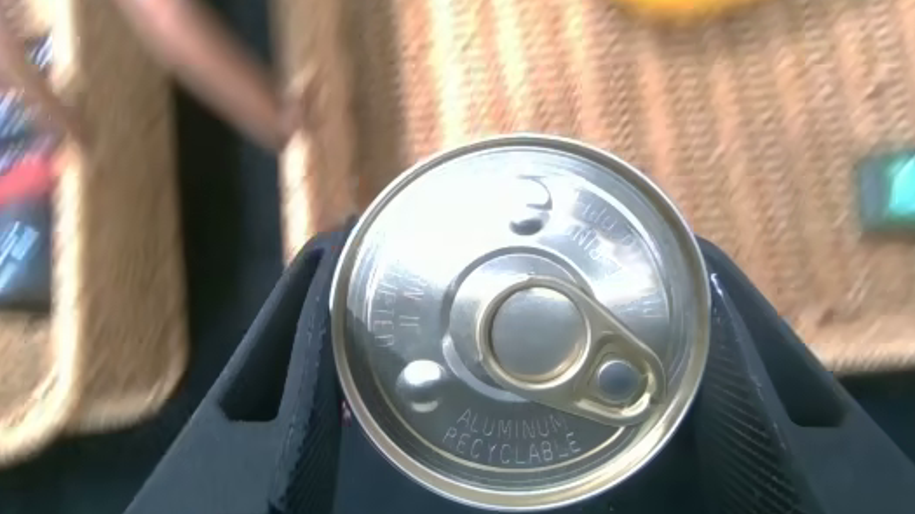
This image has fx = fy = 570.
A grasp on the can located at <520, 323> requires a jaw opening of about 0.069 meters.
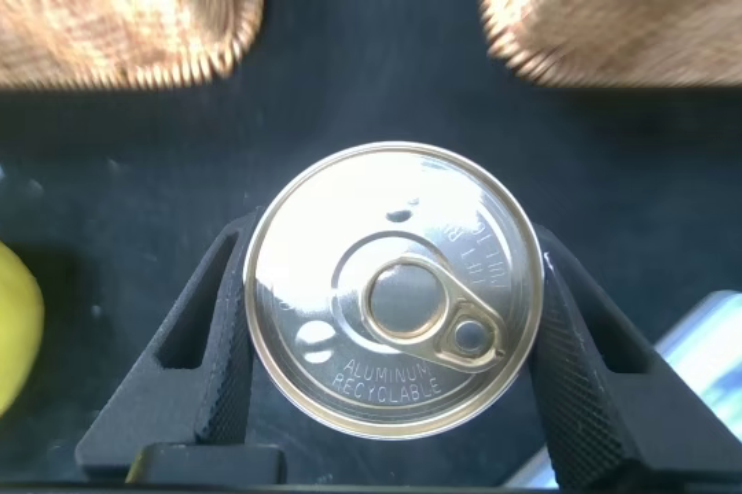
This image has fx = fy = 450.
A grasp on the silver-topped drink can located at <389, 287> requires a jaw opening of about 0.070 meters.
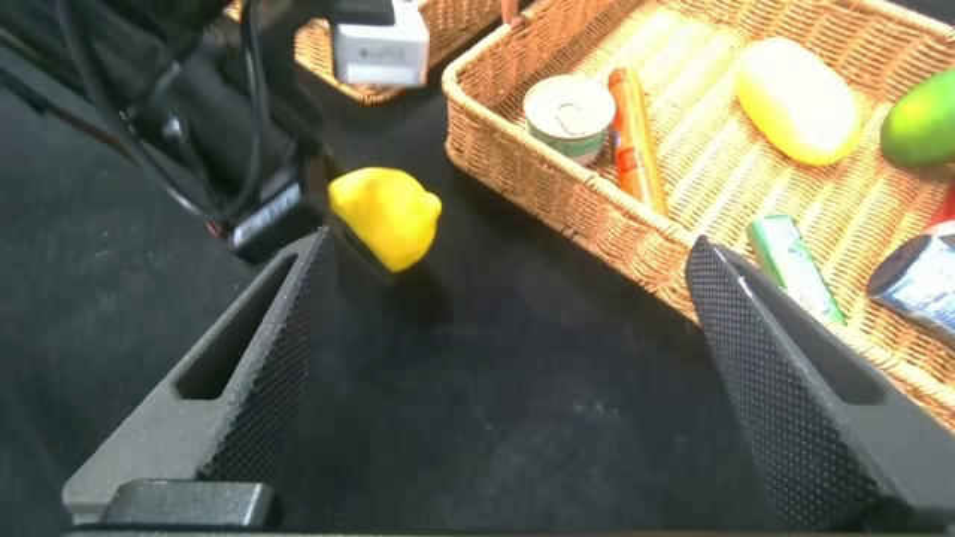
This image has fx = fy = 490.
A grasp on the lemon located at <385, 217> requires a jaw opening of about 0.065 meters.
